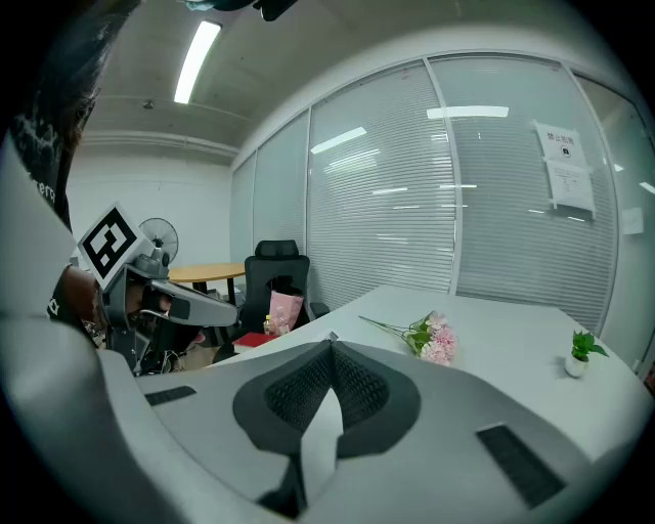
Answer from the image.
Tell me how far into the scene the point at (473, 266) sits, measured from the camera. Report lengths in meters. Leave out the unit.
Answer:
0.63
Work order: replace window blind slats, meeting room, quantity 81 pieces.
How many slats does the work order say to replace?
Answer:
The work order says to replace 81 slats.
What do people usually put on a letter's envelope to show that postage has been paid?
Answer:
A postage stamp
Let me know the depth of the flowers located at (432, 341). Report lengths in meters. Leave out the unit.
Answer:
0.24
how far between the flowers located at (432, 341) and the point at (300, 281)
Report lengths in meters. Leave out the unit.
Answer:
1.06
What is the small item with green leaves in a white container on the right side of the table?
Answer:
It is a small potted plant.
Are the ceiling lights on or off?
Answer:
They are on.
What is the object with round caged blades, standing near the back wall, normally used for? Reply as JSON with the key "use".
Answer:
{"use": "moving air to cool people or a room"}
